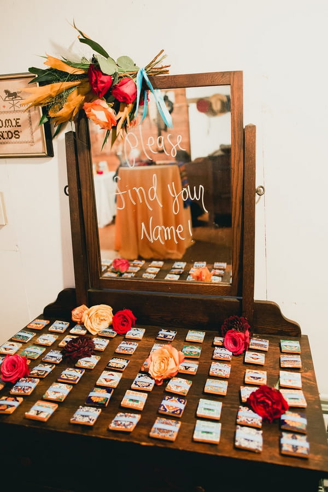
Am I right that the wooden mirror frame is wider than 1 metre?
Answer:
no
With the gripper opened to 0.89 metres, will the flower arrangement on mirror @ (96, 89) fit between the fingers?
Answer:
yes
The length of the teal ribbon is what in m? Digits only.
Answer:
0.19
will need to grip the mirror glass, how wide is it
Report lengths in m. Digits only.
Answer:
0.45
